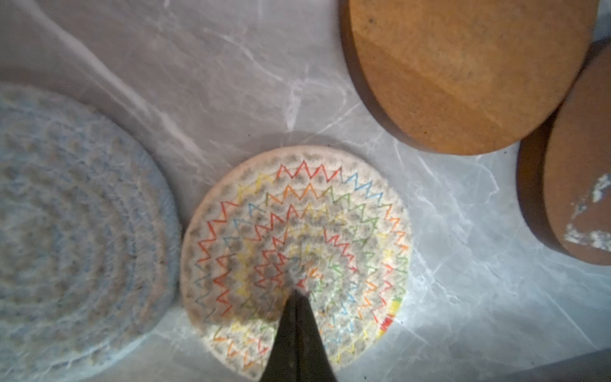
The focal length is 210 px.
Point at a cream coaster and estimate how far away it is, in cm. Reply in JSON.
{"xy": [297, 231], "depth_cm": 9.2}
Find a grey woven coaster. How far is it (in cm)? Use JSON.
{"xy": [76, 231], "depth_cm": 7.9}
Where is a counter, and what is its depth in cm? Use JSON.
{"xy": [231, 83], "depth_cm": 8.5}
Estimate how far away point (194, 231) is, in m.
0.086
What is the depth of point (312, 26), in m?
0.086
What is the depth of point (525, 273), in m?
0.121
